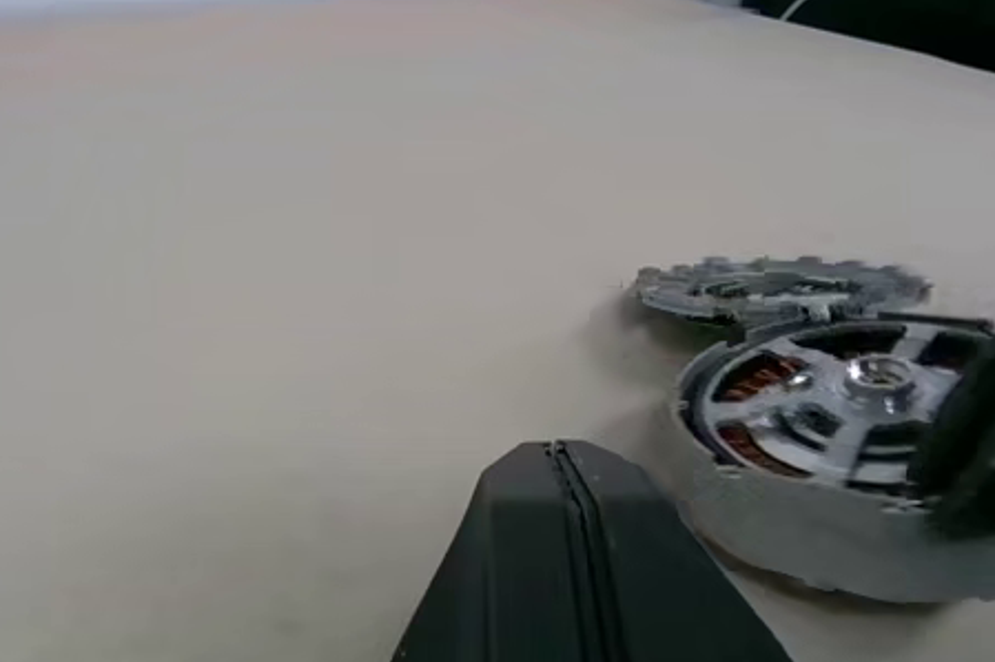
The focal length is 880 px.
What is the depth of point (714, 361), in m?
0.213
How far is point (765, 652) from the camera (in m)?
0.065
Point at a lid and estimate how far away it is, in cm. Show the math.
Pixel: (785, 286)
Endpoints: (634, 293), (927, 293)
Apparent size = 927 - 634 = 293 px
Real size ≈ 8.7 cm
Distance = focal length × real size / apparent size = 880 × 8.7 / 293 = 26.1 cm
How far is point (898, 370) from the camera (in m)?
0.198
